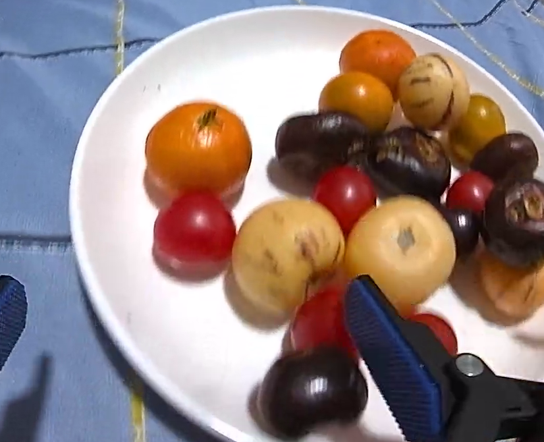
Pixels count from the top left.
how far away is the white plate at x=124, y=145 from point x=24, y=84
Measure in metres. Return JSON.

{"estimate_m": 0.126}

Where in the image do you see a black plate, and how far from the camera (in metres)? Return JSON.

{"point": null, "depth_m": null}

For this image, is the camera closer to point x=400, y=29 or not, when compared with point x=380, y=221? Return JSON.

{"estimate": false}

